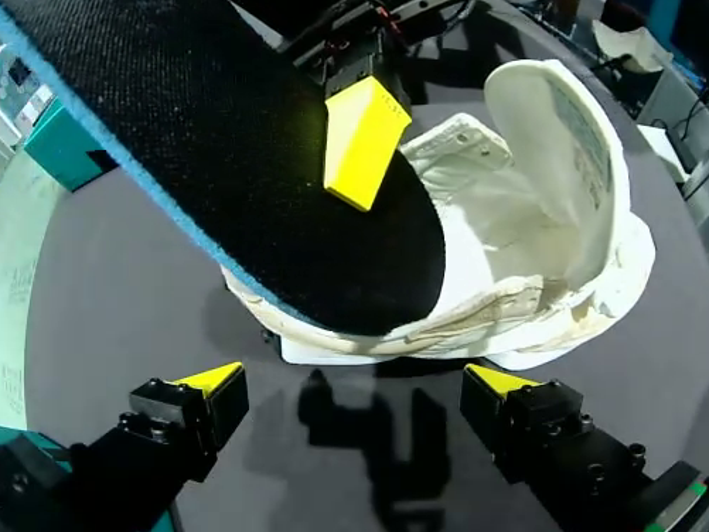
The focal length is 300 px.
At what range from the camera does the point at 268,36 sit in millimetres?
408

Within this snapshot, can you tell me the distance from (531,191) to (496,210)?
1.24 inches

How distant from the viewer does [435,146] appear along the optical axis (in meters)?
0.12

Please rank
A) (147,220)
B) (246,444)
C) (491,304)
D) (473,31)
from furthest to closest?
(473,31)
(147,220)
(246,444)
(491,304)

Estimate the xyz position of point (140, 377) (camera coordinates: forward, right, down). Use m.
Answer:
(0.204, -0.192, 0.099)

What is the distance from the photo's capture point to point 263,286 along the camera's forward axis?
0.07 meters

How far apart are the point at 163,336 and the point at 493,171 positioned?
27.2cm

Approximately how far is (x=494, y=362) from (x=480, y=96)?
281mm

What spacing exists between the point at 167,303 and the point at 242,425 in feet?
0.41

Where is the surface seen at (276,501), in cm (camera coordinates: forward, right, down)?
(15.9, -5.7, 16.7)

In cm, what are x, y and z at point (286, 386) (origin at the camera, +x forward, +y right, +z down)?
(19.2, -4.7, 8.3)

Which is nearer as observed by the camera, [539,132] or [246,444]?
[539,132]

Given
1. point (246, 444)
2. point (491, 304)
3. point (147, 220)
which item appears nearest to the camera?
point (491, 304)

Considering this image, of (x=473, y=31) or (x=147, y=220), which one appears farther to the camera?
(x=473, y=31)

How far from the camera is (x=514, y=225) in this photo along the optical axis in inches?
6.58

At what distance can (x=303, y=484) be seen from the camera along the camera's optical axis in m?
0.16

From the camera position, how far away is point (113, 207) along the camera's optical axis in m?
0.29

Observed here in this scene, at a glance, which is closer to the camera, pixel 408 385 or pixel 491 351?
pixel 491 351

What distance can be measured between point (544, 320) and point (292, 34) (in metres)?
0.20

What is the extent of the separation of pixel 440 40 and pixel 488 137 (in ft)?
1.21

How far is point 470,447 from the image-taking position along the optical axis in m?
0.16

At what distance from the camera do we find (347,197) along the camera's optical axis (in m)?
0.09

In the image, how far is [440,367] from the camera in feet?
0.61
